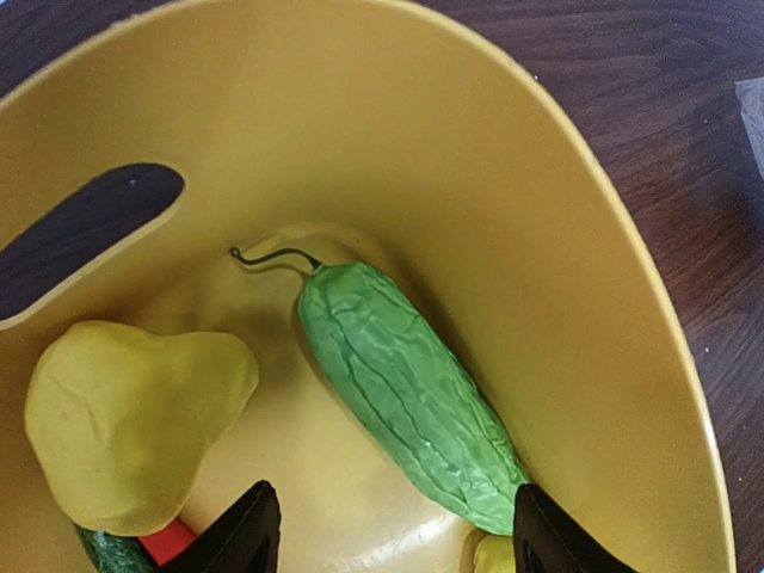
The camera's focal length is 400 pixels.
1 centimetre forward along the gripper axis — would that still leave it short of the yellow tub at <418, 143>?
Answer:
yes
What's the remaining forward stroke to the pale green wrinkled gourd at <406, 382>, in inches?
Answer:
1.5 inches
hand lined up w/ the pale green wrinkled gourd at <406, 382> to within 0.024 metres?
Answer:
yes
